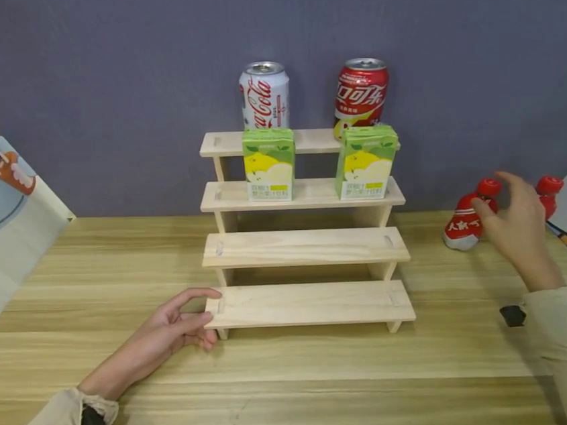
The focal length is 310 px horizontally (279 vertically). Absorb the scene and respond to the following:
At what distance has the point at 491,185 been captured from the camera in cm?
50.3

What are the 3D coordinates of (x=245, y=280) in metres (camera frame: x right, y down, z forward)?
(-0.066, 0.130, 0.542)

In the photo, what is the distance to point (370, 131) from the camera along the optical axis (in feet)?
1.307

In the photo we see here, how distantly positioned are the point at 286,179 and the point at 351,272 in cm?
25.2

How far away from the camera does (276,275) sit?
56.0cm

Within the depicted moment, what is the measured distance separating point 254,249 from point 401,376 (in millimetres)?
273

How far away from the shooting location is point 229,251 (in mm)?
454

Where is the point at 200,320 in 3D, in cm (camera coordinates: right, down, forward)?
(-11.2, 16.4, 42.5)

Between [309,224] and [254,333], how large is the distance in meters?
0.290

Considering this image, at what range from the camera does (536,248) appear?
1.292 feet

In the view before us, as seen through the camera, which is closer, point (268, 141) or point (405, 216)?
point (268, 141)

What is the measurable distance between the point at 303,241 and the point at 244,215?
23.1 centimetres

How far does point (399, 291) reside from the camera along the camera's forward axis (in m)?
0.462

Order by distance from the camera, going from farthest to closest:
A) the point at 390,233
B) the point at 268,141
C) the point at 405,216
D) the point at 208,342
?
the point at 405,216
the point at 390,233
the point at 208,342
the point at 268,141

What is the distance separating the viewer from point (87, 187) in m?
0.612

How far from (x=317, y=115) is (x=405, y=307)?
0.340m

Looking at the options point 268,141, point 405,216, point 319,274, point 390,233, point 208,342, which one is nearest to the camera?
point 268,141

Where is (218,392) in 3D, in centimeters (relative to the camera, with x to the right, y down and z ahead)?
(-8.5, 26.2, 41.1)

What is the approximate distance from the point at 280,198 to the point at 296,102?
162 mm

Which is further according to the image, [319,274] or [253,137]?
[319,274]

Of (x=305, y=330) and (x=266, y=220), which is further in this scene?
(x=266, y=220)

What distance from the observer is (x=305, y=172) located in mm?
591

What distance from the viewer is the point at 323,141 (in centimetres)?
47.6
